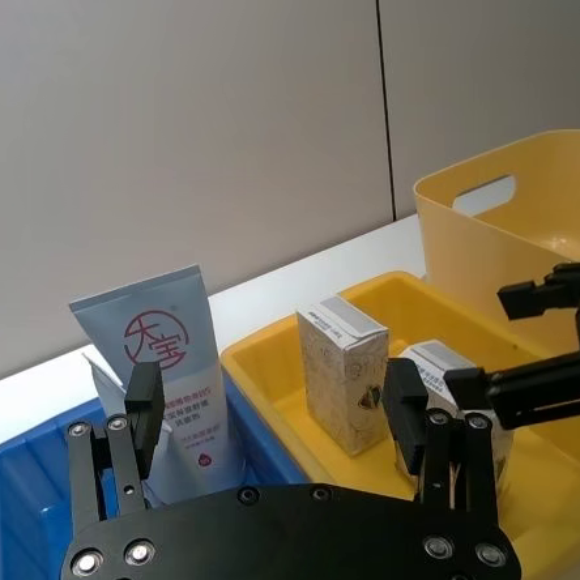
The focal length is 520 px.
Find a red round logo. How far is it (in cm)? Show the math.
Pixel: (154, 333)
Endpoints: (126, 332), (187, 345)
Apparent span = √((187 − 126)² + (345 − 332)²) = 62 px
Real span ≈ 3.2 cm
Depth = focal length × real span / apparent span = 520 × 3.2 / 62 = 26.8 cm
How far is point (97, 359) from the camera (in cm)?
52.3
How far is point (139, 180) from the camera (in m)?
0.51
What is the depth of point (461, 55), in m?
0.60
